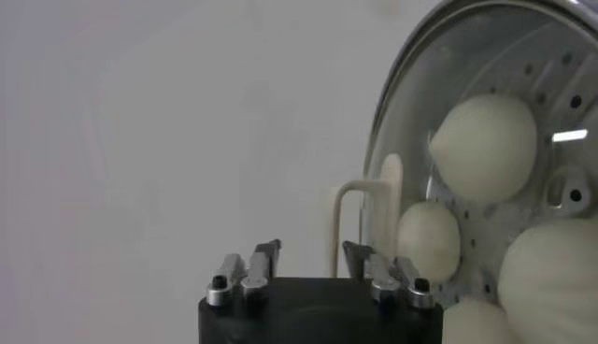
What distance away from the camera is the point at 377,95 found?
0.51 m

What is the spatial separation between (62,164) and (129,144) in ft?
0.33

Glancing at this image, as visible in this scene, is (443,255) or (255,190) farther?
(255,190)

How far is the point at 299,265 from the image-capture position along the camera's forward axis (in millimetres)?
503

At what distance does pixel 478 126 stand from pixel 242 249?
0.39m

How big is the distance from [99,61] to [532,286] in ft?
1.85

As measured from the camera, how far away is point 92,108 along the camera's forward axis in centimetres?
45.7

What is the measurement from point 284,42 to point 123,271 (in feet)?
1.43

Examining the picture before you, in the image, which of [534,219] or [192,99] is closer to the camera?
[534,219]

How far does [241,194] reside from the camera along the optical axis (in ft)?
1.61

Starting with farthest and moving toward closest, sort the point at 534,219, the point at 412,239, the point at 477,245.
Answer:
the point at 412,239 > the point at 477,245 > the point at 534,219

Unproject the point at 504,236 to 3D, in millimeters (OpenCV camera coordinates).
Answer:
(158, 49, 236)

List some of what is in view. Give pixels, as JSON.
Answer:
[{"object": "glass cover", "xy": [487, 55]}]

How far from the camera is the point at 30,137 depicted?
44.7 centimetres

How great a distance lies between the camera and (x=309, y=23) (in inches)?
19.45

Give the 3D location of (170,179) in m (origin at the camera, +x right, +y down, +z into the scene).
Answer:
(-0.202, 0.011, 0.475)

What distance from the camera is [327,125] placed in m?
0.50

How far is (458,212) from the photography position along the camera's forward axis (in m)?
0.29
